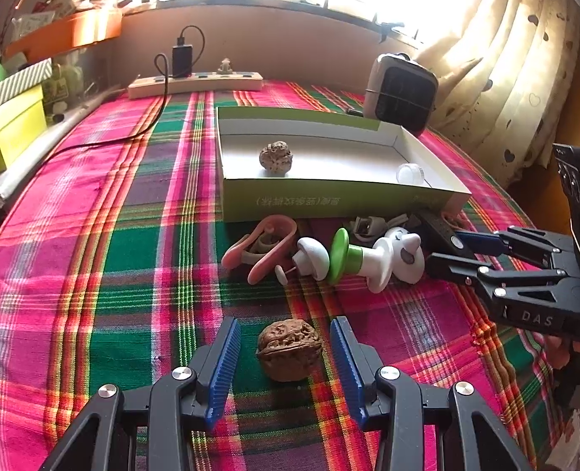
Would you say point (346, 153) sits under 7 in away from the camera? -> no
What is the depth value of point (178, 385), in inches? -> 2.6 in
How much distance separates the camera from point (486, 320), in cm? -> 15.3 cm
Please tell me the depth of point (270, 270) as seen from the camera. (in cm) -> 14.1 cm
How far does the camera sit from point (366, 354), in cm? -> 8.6 cm
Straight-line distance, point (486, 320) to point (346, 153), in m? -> 0.223 m
